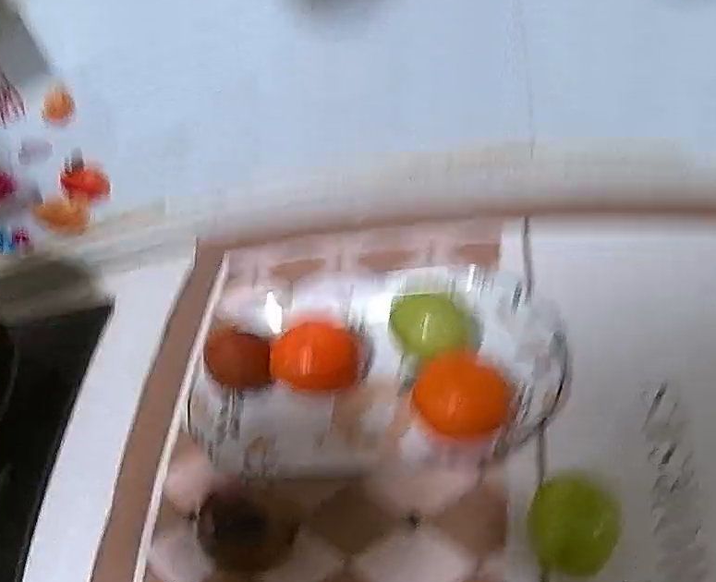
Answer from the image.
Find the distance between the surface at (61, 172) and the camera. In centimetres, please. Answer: about 55.3 cm
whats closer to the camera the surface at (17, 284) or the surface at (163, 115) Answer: the surface at (163, 115)
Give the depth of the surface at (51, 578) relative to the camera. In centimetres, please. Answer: about 38.2 cm
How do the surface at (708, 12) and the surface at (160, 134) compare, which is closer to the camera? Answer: the surface at (708, 12)
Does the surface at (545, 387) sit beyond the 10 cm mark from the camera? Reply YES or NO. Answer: YES
